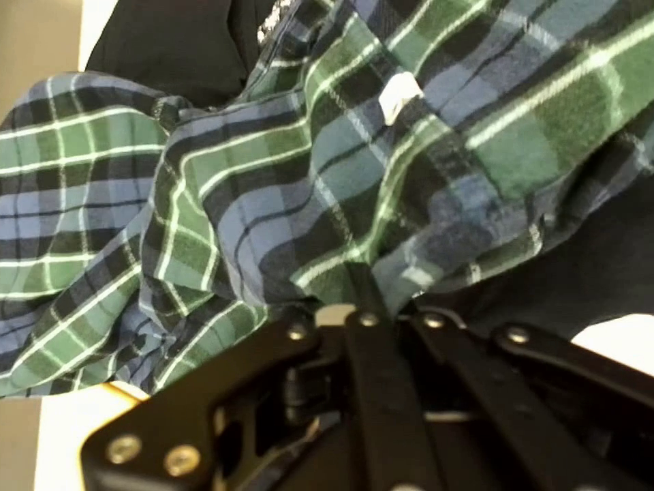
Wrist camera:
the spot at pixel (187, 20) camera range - 42 cm
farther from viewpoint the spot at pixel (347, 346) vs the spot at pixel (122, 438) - The spot at pixel (347, 346)
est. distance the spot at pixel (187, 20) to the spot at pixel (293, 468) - 42 cm
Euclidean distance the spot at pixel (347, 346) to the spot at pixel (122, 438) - 5 cm
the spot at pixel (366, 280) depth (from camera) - 15 cm
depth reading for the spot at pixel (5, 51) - 220 cm
